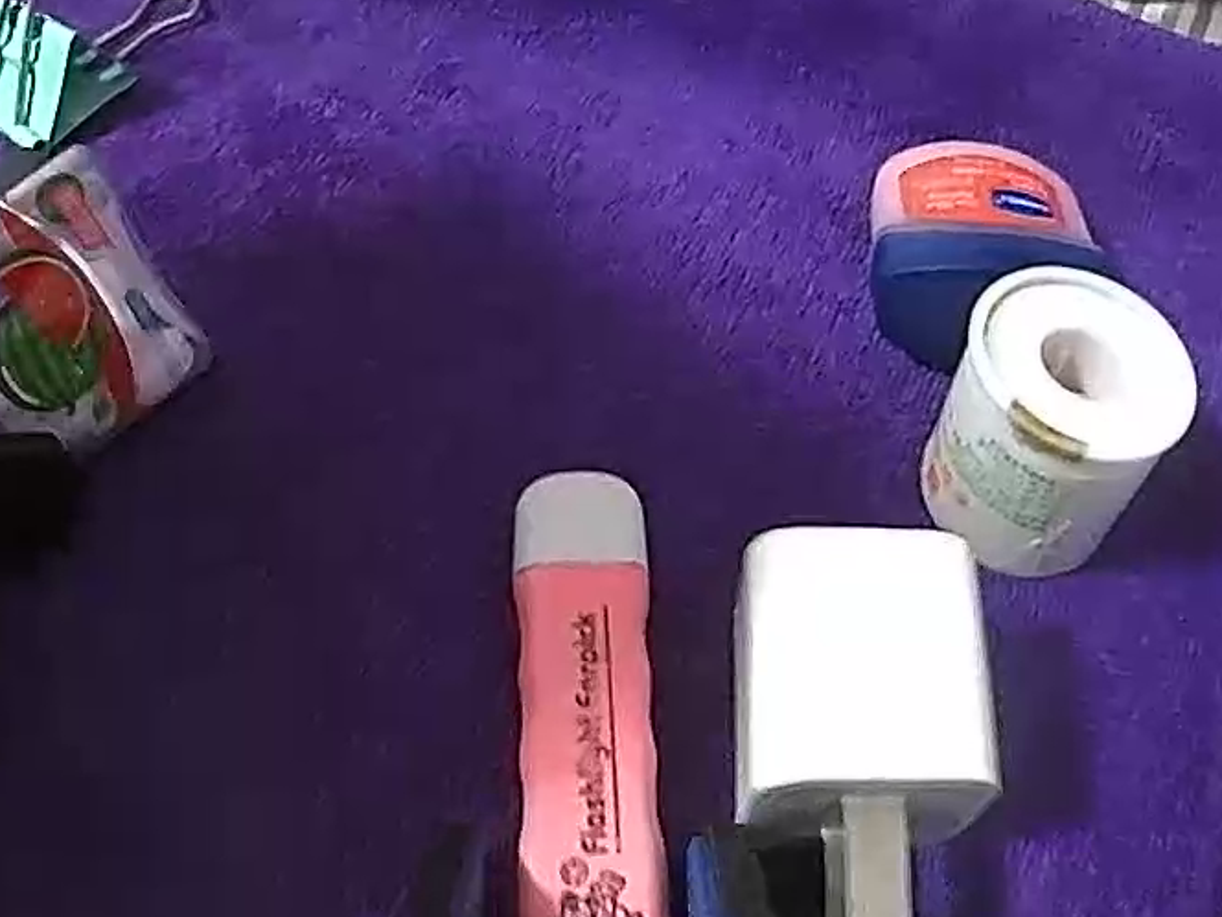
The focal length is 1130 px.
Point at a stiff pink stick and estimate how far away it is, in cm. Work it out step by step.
Location: (591, 814)
Edge pixels: (515, 854), (665, 848)
Span in pixels = √((665 − 515)² + (854 − 848)²) = 150 px
Physical span ≈ 1.6 cm
Depth = focal length × physical span ÷ span in pixels = 1130 × 1.6 ÷ 150 = 12.1 cm
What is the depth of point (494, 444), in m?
0.16
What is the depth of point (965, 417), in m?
0.13
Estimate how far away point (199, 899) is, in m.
0.13
